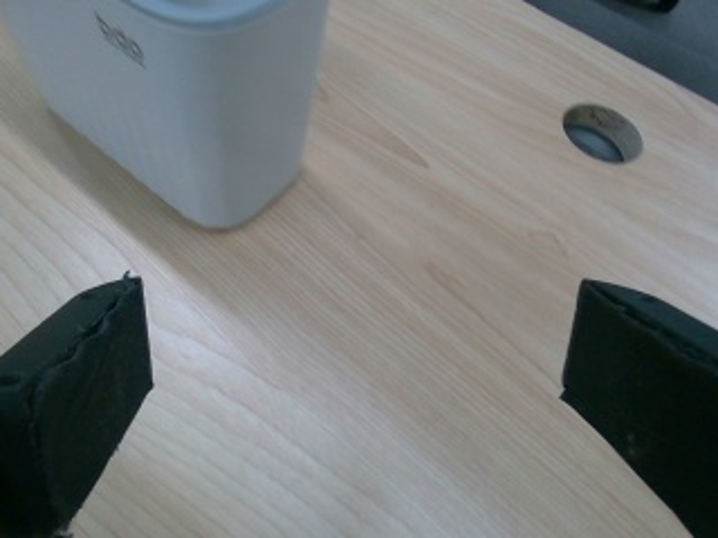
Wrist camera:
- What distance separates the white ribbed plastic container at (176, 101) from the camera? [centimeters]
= 15.8
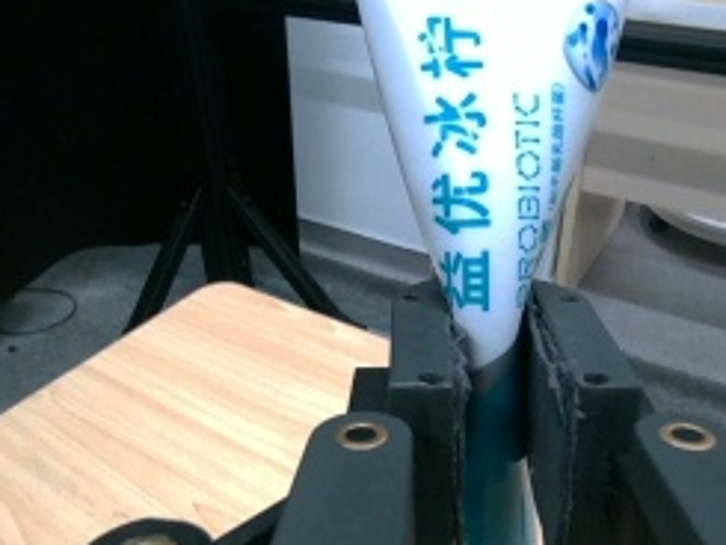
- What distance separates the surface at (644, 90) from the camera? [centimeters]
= 114.5
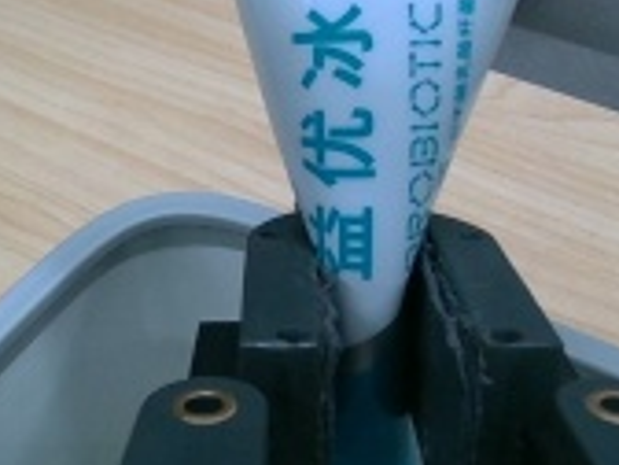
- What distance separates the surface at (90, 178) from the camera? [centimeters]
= 30.8
